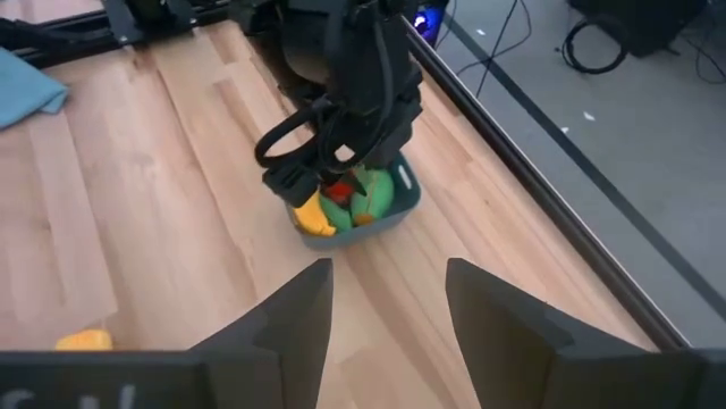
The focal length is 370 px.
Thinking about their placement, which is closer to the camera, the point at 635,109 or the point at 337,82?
the point at 337,82

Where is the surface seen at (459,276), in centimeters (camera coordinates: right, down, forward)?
(2.6, 1.8, 9.5)

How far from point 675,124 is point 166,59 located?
2.228 meters

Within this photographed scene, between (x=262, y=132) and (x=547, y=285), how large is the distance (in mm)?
437

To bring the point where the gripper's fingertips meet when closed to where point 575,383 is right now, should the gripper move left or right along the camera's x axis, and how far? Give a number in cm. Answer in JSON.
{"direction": "right", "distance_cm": 2.1}

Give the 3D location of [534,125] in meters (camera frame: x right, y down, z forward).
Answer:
(0.823, -0.383, 1.716)

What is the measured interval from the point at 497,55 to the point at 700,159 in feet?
3.501

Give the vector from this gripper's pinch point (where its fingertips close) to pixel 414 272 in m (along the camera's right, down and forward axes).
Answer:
(0.057, 0.061, 0.345)

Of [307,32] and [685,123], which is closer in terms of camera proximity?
[307,32]

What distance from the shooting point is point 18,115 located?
0.497 meters

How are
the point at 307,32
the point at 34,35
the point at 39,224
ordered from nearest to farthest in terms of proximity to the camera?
the point at 307,32
the point at 39,224
the point at 34,35

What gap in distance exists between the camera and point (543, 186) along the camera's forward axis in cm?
51.6

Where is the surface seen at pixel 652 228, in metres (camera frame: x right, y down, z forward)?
(1.224, 0.090, 1.516)

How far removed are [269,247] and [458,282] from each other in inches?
15.10

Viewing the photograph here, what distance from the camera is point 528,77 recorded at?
1.860 meters

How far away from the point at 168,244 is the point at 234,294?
0.347 feet

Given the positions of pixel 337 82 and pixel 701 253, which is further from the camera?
pixel 701 253

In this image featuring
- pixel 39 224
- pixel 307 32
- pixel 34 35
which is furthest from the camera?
pixel 34 35

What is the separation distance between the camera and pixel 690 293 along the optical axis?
4.595 feet

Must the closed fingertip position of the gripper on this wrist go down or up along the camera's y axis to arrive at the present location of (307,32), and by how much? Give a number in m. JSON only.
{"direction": "up", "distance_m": 0.125}

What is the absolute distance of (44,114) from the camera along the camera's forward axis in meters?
0.513

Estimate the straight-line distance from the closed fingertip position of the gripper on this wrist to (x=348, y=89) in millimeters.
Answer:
157

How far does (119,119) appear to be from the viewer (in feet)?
1.709

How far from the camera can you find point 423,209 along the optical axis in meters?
0.496

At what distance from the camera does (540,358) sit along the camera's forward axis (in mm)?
62

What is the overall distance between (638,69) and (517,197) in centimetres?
204.5

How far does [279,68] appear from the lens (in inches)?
11.08
